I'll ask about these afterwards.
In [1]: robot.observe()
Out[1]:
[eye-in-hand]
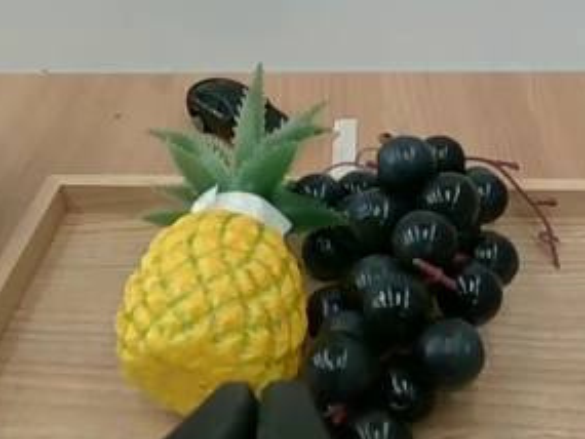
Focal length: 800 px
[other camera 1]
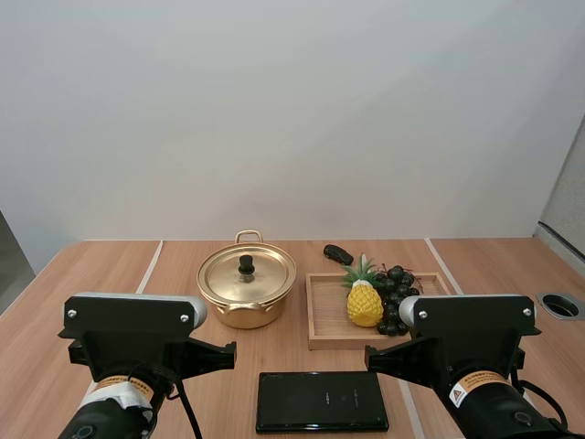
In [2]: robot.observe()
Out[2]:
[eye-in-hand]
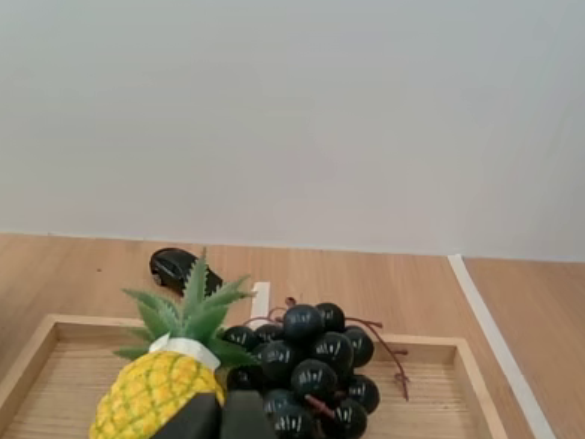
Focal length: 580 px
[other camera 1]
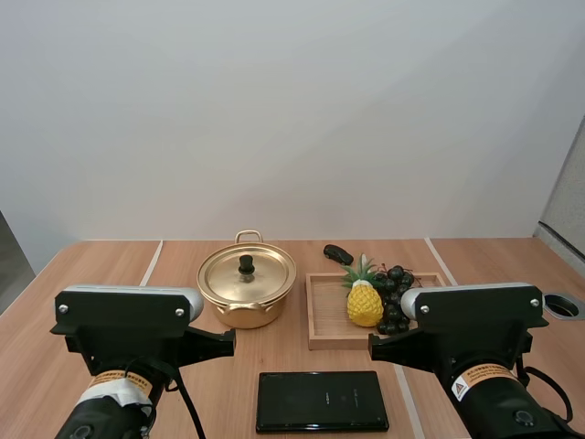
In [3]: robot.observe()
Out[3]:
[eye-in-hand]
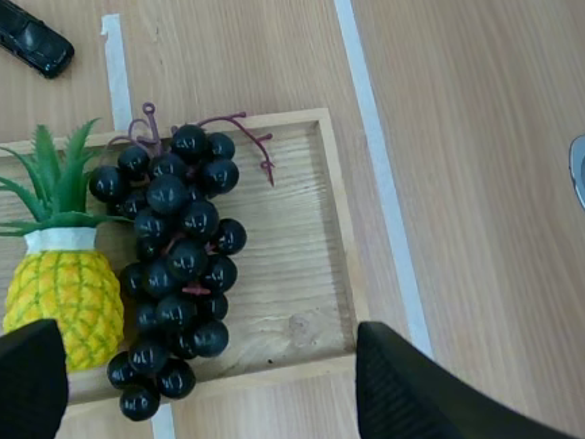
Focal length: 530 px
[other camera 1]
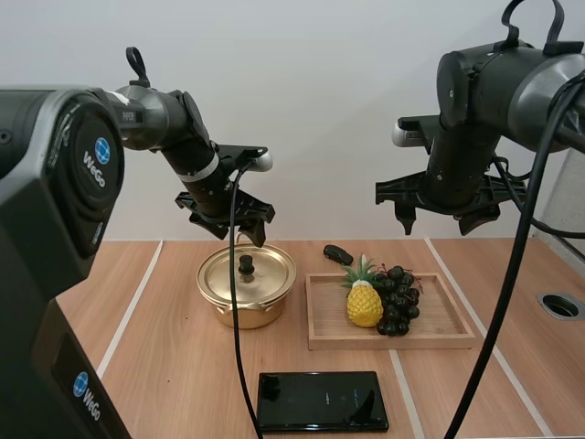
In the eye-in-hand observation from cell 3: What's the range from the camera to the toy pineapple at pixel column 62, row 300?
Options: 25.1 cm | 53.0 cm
25.1 cm
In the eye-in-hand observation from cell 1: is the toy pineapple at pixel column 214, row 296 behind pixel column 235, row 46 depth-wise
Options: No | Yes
No
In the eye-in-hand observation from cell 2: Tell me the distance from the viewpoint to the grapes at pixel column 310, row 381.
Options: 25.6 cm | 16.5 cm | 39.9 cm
25.6 cm
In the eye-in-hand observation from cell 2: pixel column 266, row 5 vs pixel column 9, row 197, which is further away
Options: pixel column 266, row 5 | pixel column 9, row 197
pixel column 9, row 197
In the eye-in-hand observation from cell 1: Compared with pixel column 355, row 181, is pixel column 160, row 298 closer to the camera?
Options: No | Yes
Yes
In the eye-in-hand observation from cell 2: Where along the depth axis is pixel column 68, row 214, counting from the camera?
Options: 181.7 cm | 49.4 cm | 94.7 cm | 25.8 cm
49.4 cm
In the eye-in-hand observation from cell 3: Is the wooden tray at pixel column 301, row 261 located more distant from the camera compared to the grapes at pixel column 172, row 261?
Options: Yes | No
Yes
